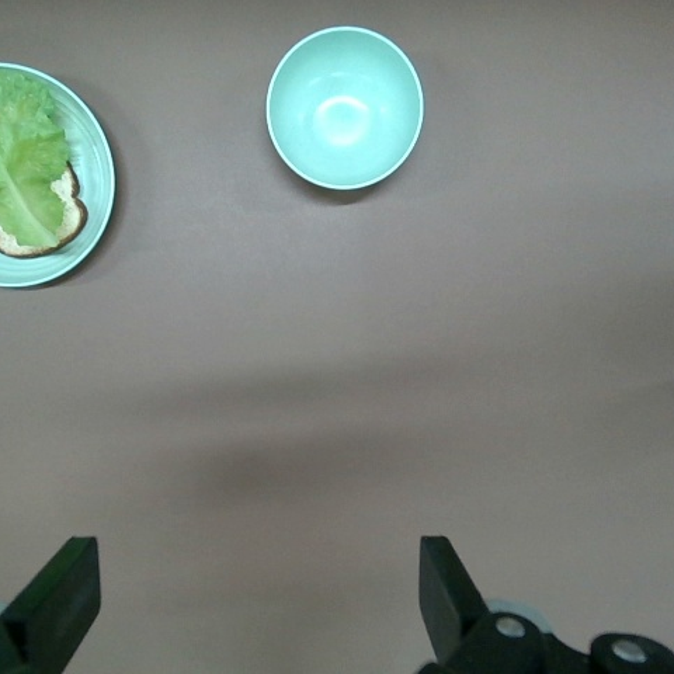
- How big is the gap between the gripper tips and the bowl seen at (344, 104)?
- about 17.5 in
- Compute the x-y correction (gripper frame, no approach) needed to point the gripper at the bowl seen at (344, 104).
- right: 2.2 in, then up: 10.0 in
